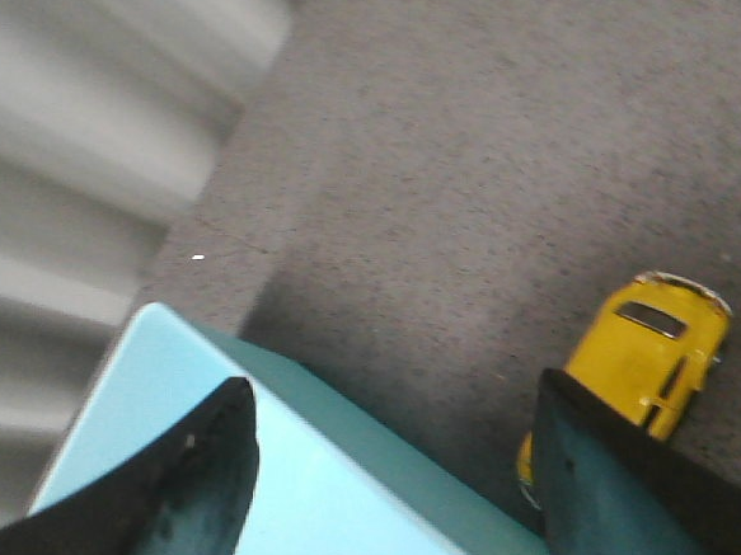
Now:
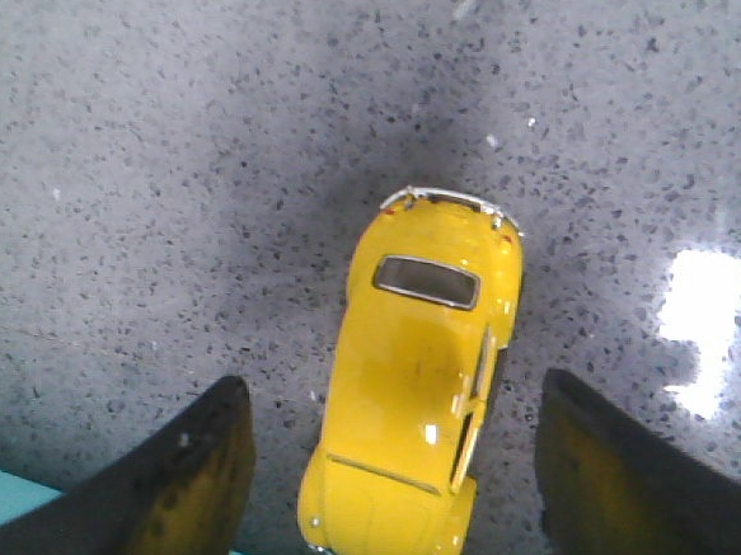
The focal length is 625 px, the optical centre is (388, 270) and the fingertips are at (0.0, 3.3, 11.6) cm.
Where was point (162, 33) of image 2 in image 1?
[527, 166]
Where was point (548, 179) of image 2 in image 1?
out of view
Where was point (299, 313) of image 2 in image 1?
[555, 340]
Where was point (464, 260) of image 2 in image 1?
[681, 314]
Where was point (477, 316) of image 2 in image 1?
[679, 341]
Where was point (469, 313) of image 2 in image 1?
[674, 341]
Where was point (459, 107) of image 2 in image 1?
[708, 234]
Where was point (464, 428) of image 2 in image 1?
[651, 413]
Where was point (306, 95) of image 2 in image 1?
[605, 212]
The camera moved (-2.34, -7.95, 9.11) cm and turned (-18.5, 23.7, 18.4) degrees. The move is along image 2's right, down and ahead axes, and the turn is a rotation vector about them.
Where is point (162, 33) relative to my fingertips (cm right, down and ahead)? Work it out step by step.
Match in image 1: (527, 166)
Lens distortion: small
With the camera's turn undone = (527, 166) rotated by (18.5, -23.7, -18.4) degrees = (186, -63)
Disparity in y = -63 - 33 = -96 px
Pixels from centre = -63 - 270 = -333 px
Depth = (focal length * move down - pixels from centre * move ahead) / disparity = (625 * (-7.95) - (-333) * 9.11) / (-96) = (-4968.75 - (-3033.63)) / (-96) = -1935.12 / (-96) = 20.2 cm
Right of the camera = (x - centre x) * depth / focal length = (162 - 388) * 20.2 / 625 = -7.3 cm
Down from the camera = (y - centre y) * depth / focal length = (33 - 270) * 20.2 / 625 = -7.7 cm
Offset = (right, down, depth) - fingertips = (-7.3, -7.7, 20.2) - (0.0, 3.3, 11.6) = (-7.3, -11.0, 8.6) cm
Between the fingers? no
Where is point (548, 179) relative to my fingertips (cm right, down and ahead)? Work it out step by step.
Match in image 1: out of view, so can't triangulate
Estimated depth ~ 17.2 cm
Right of the camera = (x - centre x) * depth / focal length = (548 - 388) * 17.2 / 625 = 4.4 cm
Down from the camera = (y - centre y) * depth / focal length = (179 - 270) * 17.2 / 625 = -2.5 cm
Offset = (right, down, depth) - fingertips = (4.4, -2.5, 17.2) - (0.0, 3.3, 11.6) = (4.4, -5.8, 5.6) cm
Between the fingers? no
